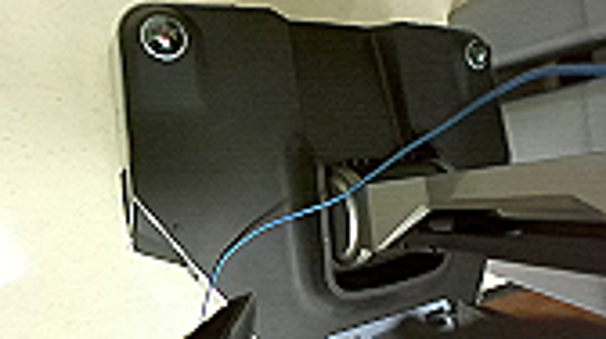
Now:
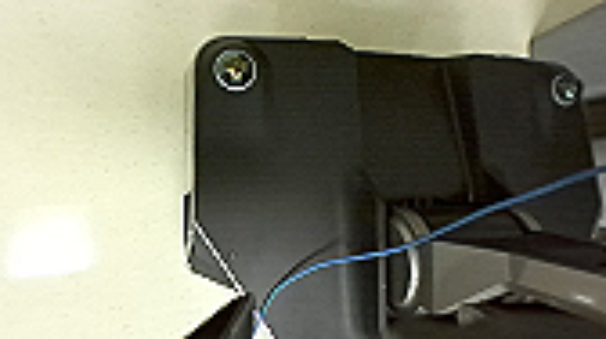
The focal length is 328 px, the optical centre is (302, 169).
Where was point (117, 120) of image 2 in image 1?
[35, 103]
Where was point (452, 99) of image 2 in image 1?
[381, 65]
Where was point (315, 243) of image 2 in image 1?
[260, 207]
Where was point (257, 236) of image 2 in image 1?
[202, 205]
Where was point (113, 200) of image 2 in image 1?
[40, 190]
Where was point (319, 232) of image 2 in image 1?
[263, 196]
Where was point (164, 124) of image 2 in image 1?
[91, 105]
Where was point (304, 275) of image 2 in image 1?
[252, 238]
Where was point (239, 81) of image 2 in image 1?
[169, 48]
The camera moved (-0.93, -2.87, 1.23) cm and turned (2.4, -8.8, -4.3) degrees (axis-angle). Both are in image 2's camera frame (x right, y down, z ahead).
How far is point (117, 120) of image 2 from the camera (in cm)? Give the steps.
Match in image 1: (35, 103)
Lens distortion: small
Without the rotation = (35, 103) rotated by (-2.4, 8.8, 4.3) degrees = (116, 107)
Disparity in y = 107 - 120 = -13 px
Pixels from centre = 107 - 169 = -62 px
Depth = (focal length * move down - pixels from centre * move ahead) / disparity = (328 * (-2.87) - (-62) * 1.23) / (-13) = (-941.36 - (-76.26)) / (-13) = -865.1 / (-13) = 66.5 cm
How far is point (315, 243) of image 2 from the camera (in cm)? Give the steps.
Match in image 1: (260, 207)
Lens distortion: small
Without the rotation = (260, 207) rotated by (-2.4, 8.8, 4.3) degrees = (307, 219)
Disparity in y = 219 - 243 = -24 px
Pixels from centre = 219 - 169 = 50 px
Depth = (focal length * move down - pixels from centre * move ahead) / disparity = (328 * (-2.87) - 50 * 1.23) / (-24) = (-941.36 - 61.5) / (-24) = -1002.86 / (-24) = 41.8 cm
